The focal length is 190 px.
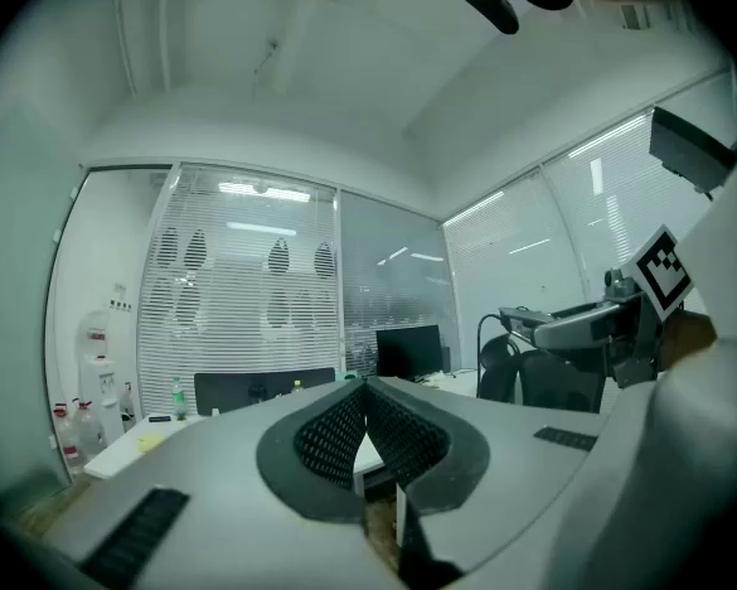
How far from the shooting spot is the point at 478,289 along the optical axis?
1.621m

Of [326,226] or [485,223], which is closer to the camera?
[326,226]

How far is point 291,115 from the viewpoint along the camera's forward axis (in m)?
1.226

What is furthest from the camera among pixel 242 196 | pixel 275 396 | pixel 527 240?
pixel 527 240

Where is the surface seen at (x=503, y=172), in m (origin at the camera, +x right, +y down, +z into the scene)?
(1.219, -1.083, 1.314)

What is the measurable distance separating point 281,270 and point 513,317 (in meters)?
1.161

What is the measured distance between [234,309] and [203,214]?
63.2 cm

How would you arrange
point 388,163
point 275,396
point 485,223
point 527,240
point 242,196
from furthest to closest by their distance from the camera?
point 388,163 > point 485,223 > point 527,240 > point 242,196 > point 275,396

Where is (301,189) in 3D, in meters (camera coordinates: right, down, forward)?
(-0.484, -0.769, 1.225)

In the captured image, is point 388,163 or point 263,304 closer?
point 263,304

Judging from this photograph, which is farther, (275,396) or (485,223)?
(485,223)

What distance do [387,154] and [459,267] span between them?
1.408 m

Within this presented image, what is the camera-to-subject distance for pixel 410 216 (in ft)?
5.624

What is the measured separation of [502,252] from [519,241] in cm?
17.5

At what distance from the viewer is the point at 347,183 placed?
140.2 cm

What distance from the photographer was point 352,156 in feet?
4.861

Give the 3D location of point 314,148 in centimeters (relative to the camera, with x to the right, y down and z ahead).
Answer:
(-44.4, -122.6, 129.9)

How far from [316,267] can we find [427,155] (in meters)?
2.057

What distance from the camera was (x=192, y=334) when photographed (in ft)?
2.580

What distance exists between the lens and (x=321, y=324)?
117.7 centimetres

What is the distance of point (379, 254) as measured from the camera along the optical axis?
1468mm

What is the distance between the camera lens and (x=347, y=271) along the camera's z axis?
51.52 inches

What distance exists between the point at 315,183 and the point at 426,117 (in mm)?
2013
